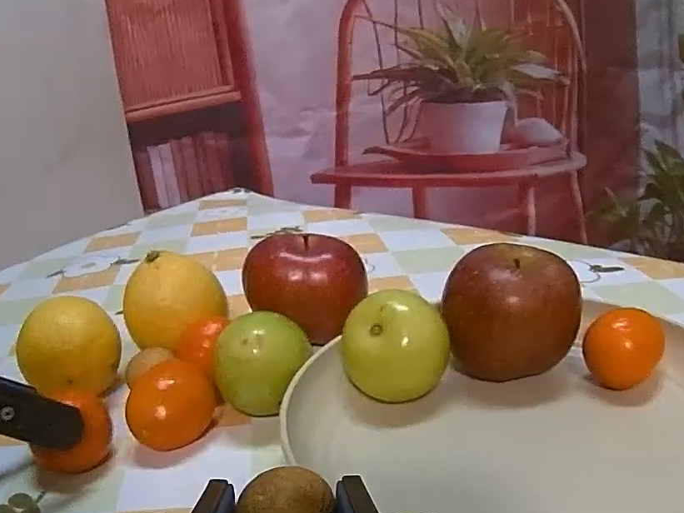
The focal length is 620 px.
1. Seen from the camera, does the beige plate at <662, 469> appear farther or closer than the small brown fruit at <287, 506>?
farther
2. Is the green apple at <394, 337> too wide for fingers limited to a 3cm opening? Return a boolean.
true
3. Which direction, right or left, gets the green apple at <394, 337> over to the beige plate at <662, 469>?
right
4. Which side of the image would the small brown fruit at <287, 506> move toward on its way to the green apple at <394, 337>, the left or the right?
right
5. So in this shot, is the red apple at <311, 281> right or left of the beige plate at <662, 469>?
left
